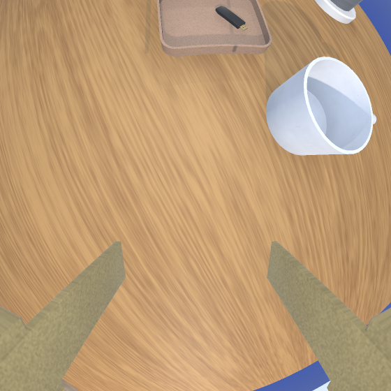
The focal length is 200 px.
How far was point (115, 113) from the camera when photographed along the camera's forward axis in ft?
0.62

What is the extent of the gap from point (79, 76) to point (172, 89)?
12.2cm

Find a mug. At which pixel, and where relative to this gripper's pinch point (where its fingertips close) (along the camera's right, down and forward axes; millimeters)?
(329,109), offset (162, -141, 80)

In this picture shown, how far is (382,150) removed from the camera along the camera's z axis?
0.685 ft

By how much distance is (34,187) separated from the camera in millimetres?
197

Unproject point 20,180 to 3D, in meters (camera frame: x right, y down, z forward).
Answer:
(-0.243, -0.020, 0.194)

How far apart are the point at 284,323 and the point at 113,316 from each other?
10.56 inches

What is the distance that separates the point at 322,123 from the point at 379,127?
0.14 metres

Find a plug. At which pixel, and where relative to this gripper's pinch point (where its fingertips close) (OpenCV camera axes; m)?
[231,17], offset (0.043, -0.252, 0.063)

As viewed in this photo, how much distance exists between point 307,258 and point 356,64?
319mm

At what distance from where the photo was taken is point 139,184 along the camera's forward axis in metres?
0.20

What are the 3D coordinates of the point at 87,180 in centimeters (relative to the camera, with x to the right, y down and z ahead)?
(-12.3, -1.7, 20.0)

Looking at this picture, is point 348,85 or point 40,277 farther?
point 40,277

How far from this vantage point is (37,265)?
0.705 ft

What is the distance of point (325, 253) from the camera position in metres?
0.23

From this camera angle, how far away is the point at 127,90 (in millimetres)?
186

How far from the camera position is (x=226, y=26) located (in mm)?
173

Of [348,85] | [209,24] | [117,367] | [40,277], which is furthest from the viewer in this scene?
[117,367]

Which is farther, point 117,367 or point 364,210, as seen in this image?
point 117,367

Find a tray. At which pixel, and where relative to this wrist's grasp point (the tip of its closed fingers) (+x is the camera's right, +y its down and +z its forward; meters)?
[211, 28], offset (0.018, -0.236, 0.071)
